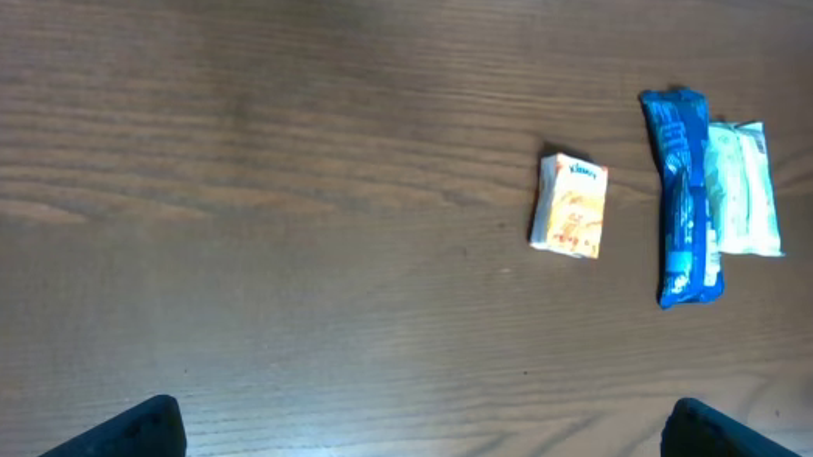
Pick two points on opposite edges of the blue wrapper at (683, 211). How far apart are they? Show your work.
Real size ≈ 18.7 cm
Opposite edges: (673, 93), (692, 302)
Apparent size = √((692 - 673)² + (302 - 93)²) = 210 px
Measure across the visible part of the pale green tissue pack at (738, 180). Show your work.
Real size ≈ 12.1 cm
Opposite edges: (730, 124), (749, 253)
Apparent size = √((749 - 730)² + (253 - 124)²) = 130 px
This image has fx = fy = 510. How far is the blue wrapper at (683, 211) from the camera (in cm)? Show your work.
Distance = focal length × real size / apparent size = 510 × 18.7 / 210 = 45.4 cm
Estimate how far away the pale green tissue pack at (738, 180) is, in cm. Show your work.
Distance = focal length × real size / apparent size = 510 × 12.1 / 130 = 47.5 cm
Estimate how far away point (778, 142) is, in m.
0.520
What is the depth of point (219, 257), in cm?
33.5
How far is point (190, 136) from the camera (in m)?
0.333
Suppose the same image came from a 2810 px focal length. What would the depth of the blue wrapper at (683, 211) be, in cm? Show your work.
Distance = focal length × real size / apparent size = 2810 × 18.7 / 210 = 250.2 cm
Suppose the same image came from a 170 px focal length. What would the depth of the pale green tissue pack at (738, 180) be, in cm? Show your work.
Distance = focal length × real size / apparent size = 170 × 12.1 / 130 = 15.8 cm
